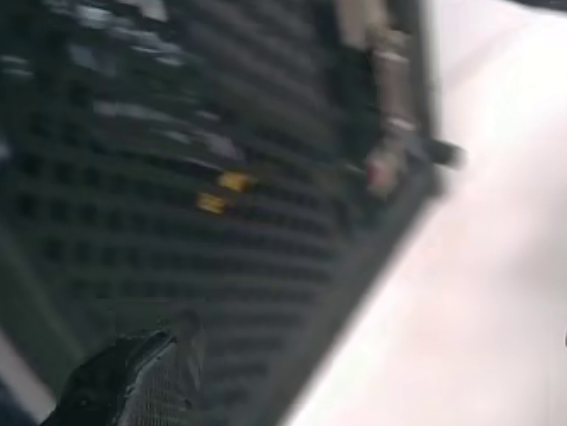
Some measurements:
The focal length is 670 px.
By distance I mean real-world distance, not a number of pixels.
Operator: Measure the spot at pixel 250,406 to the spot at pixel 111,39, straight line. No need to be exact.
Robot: about 11cm
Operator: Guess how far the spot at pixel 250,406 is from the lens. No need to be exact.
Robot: about 19cm
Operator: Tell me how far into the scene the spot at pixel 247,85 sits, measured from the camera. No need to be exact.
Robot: about 17cm
